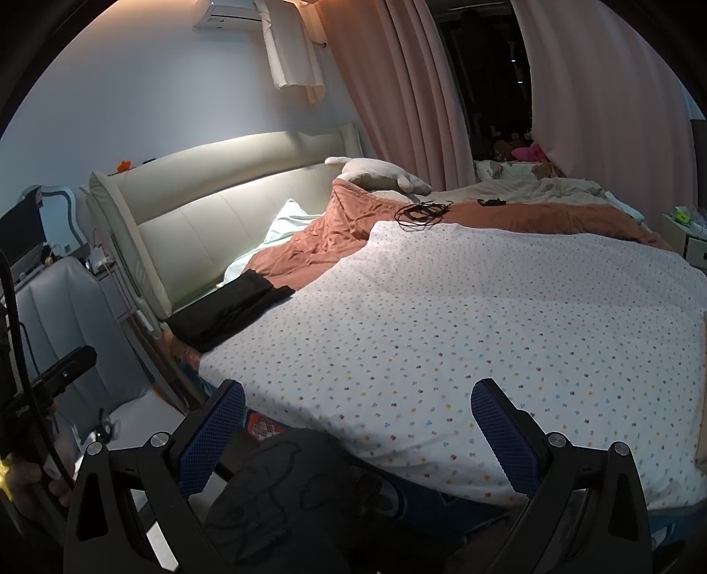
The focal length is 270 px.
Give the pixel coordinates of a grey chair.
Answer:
[62,318]

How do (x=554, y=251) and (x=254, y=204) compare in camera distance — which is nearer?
(x=554, y=251)

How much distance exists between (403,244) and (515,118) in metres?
1.79

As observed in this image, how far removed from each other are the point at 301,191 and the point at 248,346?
50.17 inches

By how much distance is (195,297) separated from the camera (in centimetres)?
108.0

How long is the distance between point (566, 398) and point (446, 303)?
28.0 cm

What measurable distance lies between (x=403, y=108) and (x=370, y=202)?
3.150ft

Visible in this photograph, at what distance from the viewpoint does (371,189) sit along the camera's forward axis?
130.6 centimetres

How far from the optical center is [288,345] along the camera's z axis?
0.47 meters

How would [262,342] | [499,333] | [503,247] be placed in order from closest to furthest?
[499,333] < [262,342] < [503,247]

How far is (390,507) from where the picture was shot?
0.37 meters

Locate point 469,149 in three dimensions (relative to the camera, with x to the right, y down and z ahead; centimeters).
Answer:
(73.6, -102.3, 147.8)

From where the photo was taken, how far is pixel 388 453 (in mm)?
277

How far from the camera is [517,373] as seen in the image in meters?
0.29

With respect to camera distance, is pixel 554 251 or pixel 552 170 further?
pixel 552 170

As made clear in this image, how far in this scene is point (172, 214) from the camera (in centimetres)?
94.9

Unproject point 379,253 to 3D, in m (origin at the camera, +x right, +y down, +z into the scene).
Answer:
(0.067, -0.155, 0.817)

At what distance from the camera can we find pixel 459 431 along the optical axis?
0.832 feet
